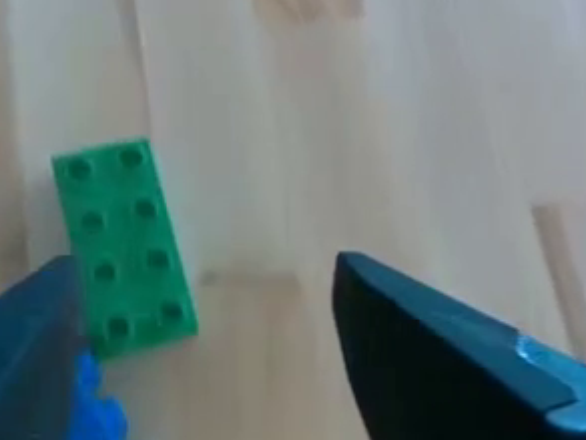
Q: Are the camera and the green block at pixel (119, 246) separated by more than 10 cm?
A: Yes
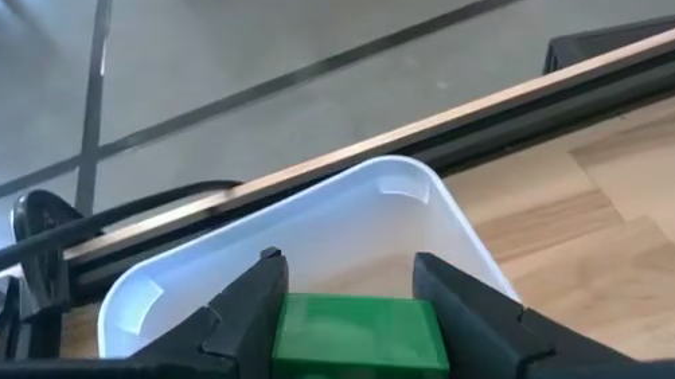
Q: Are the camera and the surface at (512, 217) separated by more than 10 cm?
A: Yes
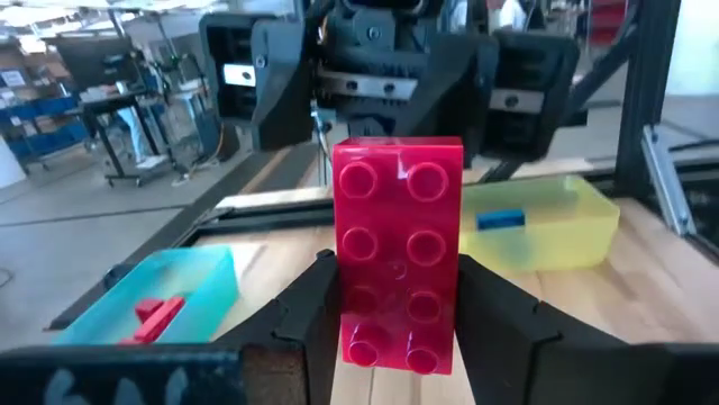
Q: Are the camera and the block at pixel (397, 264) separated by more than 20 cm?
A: No
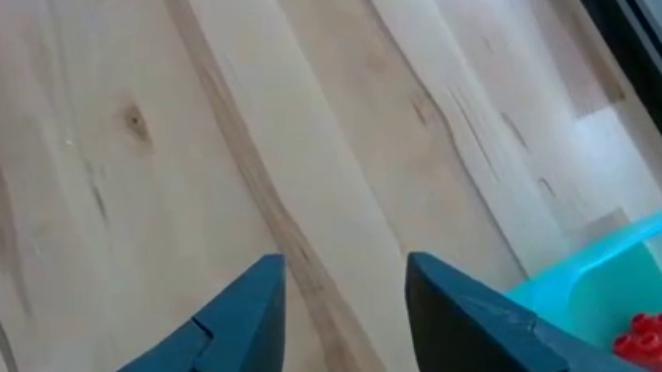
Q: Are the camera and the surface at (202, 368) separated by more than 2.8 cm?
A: Yes
